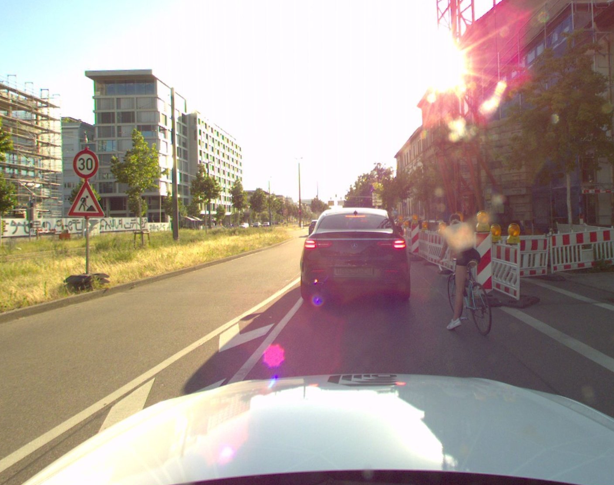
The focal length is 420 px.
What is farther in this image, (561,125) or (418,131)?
(418,131)

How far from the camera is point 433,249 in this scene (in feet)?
42.1

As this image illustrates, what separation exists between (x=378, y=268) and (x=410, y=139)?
51593 mm

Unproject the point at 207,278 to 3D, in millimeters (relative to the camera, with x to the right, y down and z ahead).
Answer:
(-2447, 880, 11264)

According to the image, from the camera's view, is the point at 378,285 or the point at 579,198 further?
the point at 579,198

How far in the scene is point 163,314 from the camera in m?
7.12

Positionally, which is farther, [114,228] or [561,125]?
[114,228]

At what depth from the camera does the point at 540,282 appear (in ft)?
30.1

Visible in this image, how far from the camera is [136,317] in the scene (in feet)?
23.3

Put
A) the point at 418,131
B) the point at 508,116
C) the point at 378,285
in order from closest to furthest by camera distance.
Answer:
1. the point at 378,285
2. the point at 508,116
3. the point at 418,131

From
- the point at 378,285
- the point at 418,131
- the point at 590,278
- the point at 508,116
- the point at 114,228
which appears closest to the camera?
the point at 378,285

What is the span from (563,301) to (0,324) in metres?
9.04

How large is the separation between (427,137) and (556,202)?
111ft

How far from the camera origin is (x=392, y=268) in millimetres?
7015

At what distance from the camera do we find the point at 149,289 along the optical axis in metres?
9.87

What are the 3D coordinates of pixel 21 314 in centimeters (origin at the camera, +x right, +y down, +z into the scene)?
(-438, 109, 728)

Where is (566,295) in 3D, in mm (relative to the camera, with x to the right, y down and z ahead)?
(5044, 1013, 7703)

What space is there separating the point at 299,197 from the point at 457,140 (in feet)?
199

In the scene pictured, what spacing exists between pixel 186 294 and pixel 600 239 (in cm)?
986

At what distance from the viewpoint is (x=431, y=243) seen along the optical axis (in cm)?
1307

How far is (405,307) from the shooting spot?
7.12 meters

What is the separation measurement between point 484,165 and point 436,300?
8836 millimetres

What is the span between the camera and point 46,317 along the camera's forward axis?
23.8ft
